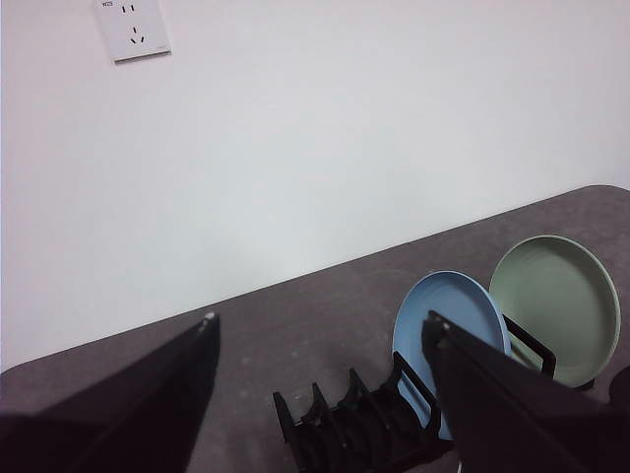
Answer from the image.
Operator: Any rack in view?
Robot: yes
